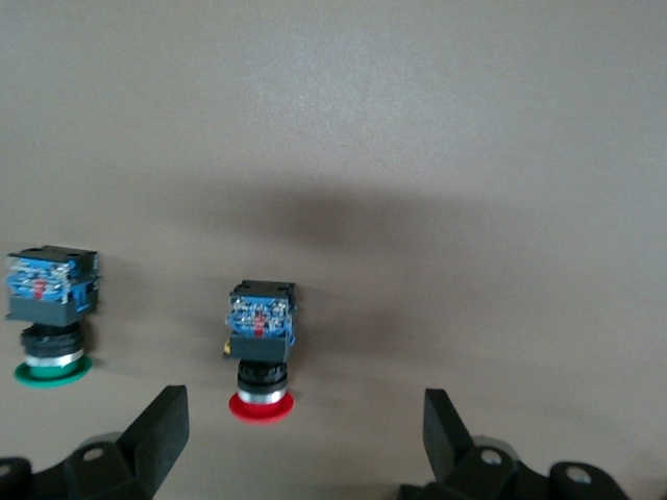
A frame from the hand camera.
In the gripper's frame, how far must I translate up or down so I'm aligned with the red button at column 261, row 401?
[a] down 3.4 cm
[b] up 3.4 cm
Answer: [a]
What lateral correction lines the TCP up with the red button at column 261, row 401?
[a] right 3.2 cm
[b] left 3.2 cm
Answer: [b]
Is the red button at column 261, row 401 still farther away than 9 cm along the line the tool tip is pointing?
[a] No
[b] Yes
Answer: [a]
